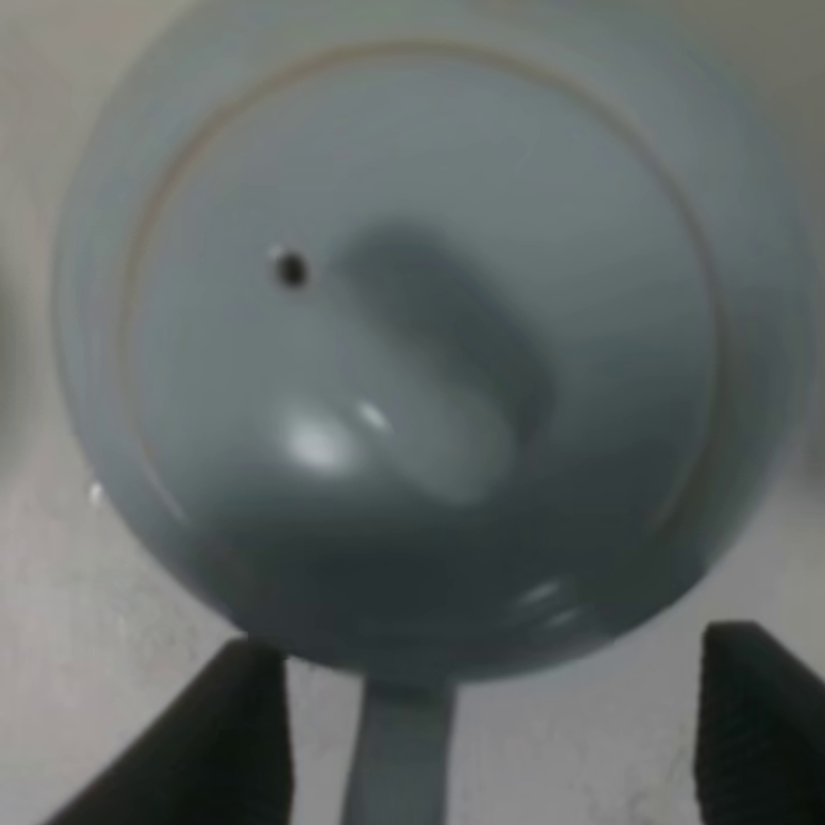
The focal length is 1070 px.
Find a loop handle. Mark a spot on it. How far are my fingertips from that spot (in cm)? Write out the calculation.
Where the fingertips would meet: at (471, 675), depth ≈ 12.0 cm
Loop handle: at (398, 759), depth ≈ 17.1 cm
Ahead = object depth − fingertip depth = 17.1 − 12.0 = 5.1 cm
Right of the fingertips ≈ -1.1 cm
Down from the fingertips ≈ 2.6 cm
Straight-line distance = √(ahead² + right² + down²) = √(5.1² + (-1.1)² + 2.6²) = 5.8 cm
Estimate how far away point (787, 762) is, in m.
0.09
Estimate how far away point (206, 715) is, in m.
0.10
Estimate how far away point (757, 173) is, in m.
0.15
